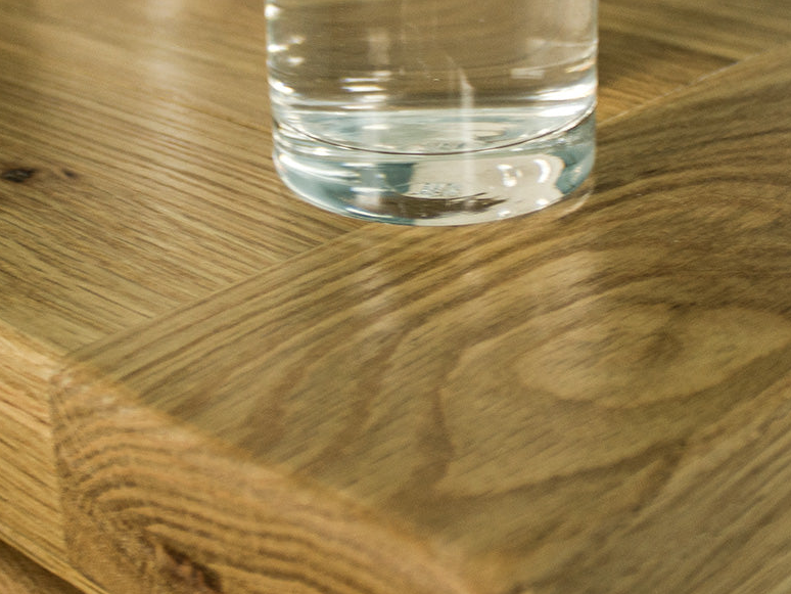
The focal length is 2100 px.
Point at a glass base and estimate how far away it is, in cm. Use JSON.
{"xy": [436, 178], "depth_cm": 43.0}
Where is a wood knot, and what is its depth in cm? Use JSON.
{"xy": [191, 582], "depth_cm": 37.2}
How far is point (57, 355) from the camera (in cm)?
39.1
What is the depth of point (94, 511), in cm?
38.7
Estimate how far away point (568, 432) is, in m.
0.364
